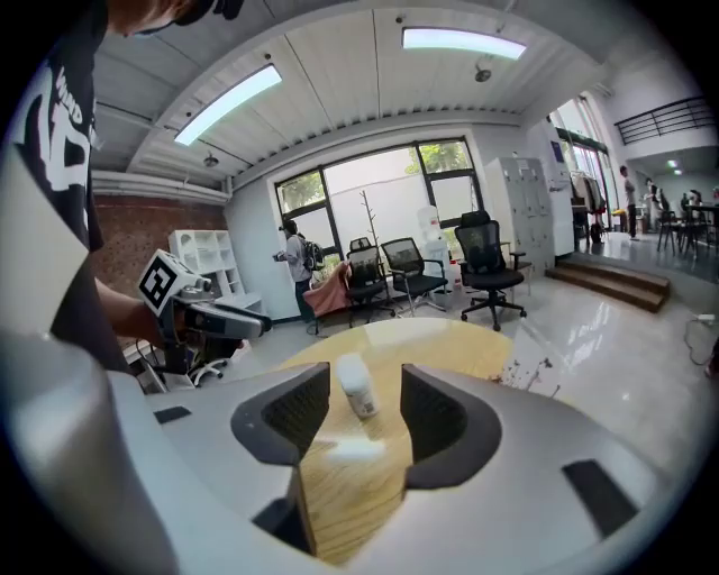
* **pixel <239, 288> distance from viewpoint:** 269 centimeters
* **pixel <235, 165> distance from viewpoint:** 219 centimeters
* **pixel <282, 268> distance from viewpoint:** 290 centimeters
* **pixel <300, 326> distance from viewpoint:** 273 centimeters
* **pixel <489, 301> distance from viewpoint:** 155 centimeters
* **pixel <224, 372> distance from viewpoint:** 165 centimeters
